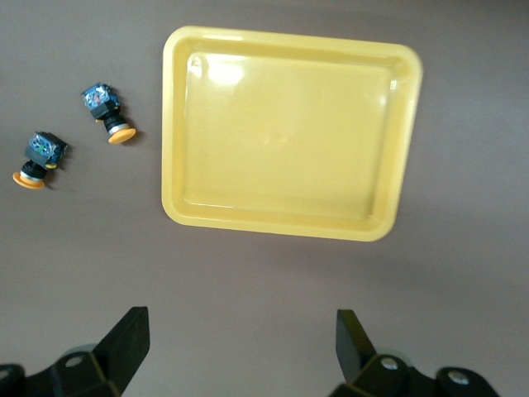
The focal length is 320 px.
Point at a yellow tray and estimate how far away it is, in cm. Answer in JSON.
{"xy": [290, 227], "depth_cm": 46.9}
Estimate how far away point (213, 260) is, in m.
0.51
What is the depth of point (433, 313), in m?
0.52
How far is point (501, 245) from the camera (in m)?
0.49
